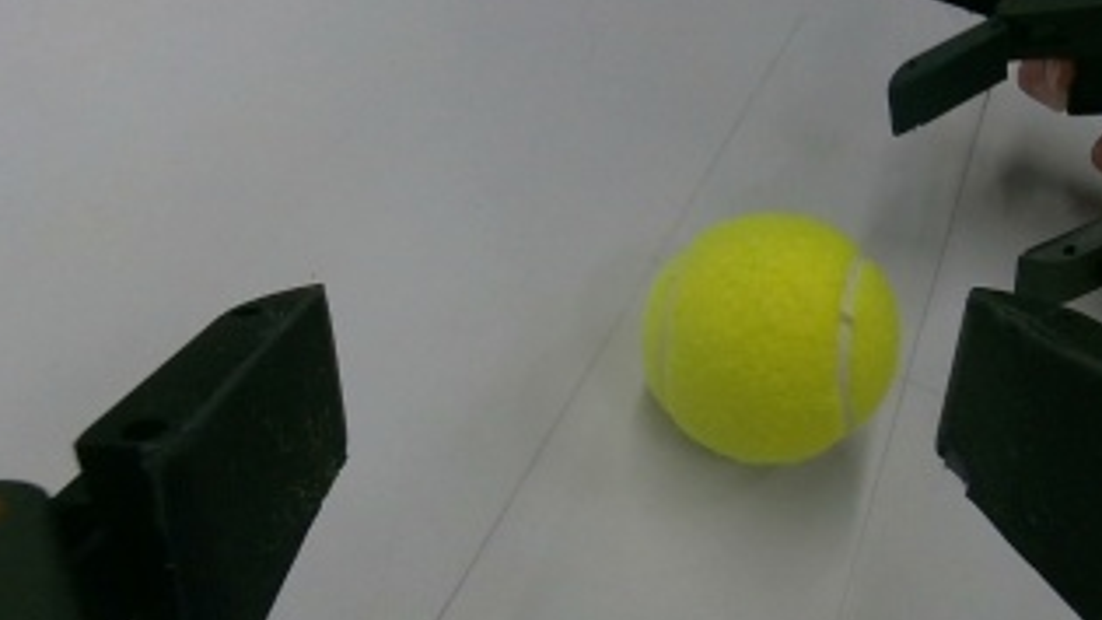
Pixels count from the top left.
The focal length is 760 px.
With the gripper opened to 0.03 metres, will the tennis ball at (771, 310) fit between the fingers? No
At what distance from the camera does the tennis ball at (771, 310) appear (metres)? Around 0.175 metres.
